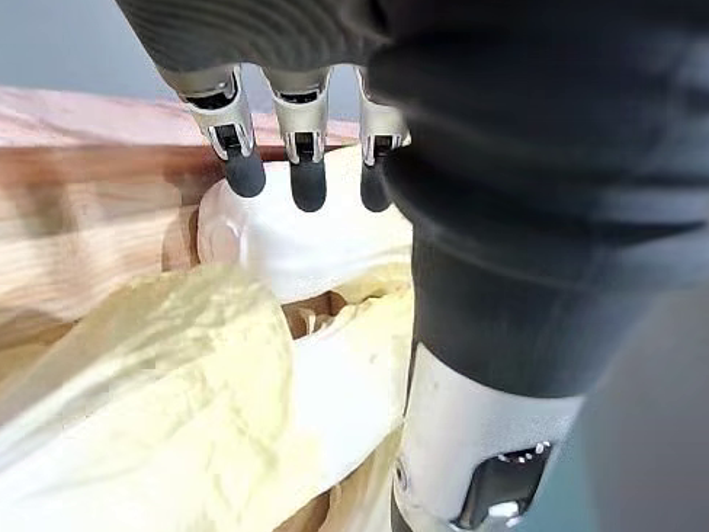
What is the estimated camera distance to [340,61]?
3.47 inches

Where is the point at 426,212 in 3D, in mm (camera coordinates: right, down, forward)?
(10, -7, 63)

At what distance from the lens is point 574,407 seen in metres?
0.074

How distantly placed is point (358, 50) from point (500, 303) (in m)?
0.051

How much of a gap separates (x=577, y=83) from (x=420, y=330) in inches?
1.73

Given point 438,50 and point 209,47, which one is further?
point 209,47

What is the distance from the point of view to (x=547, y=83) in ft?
0.160

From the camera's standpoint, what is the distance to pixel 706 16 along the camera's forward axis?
0.146 ft

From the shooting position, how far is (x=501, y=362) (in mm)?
69

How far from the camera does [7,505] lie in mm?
103

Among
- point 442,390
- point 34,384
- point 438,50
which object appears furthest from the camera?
point 34,384

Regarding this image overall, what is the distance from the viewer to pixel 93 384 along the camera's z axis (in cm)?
12.4

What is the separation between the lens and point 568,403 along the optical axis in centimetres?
7.3

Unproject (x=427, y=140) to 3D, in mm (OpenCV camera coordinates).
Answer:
(10, -17, 61)

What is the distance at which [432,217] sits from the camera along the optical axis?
6.2 centimetres

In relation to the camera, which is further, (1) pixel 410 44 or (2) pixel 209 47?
(2) pixel 209 47

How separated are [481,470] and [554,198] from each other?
0.176 ft

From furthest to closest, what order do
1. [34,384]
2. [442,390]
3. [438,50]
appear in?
[34,384] → [442,390] → [438,50]

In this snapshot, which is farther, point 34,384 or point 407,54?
point 34,384

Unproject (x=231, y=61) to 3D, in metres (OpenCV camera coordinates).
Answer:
(-0.026, -0.042, 0.098)

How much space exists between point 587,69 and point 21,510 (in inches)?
5.76

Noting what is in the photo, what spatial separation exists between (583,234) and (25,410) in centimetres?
13.7
